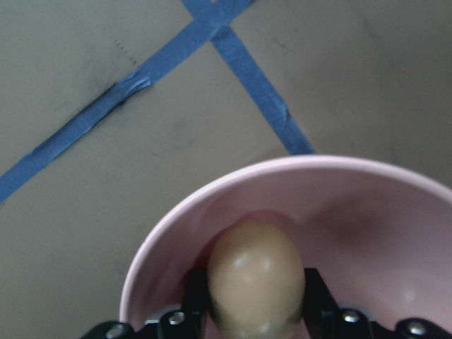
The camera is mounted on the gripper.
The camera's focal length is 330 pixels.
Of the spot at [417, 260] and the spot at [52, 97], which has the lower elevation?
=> spot at [52, 97]
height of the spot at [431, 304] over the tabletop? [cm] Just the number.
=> 2.8
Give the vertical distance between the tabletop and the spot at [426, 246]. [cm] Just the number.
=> 2.9
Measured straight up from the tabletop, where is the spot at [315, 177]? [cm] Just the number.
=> 2.0
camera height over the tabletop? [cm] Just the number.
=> 14.7
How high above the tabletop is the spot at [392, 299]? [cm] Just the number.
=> 1.5
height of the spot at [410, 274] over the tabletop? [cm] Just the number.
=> 2.0
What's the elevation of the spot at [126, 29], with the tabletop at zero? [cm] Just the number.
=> 0.0
